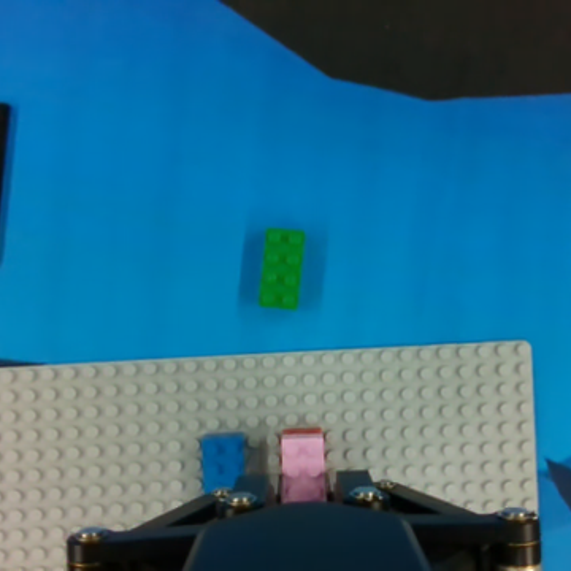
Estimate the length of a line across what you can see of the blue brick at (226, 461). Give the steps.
True size ≈ 1.6 cm
Opposite edges: (201, 463), (244, 461)
Apparent size = sqrt((244 - 201)^2 + (463 - 461)^2) = 43 px
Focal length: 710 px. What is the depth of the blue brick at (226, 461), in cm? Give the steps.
Distance = focal length * true size / apparent size = 710 * 1.6 / 43 = 26.4 cm
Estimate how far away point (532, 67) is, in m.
0.295
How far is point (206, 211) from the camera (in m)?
0.292
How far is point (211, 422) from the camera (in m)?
0.291
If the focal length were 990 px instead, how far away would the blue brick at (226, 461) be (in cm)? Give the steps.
Distance = focal length * true size / apparent size = 990 * 1.6 / 43 = 36.8 cm
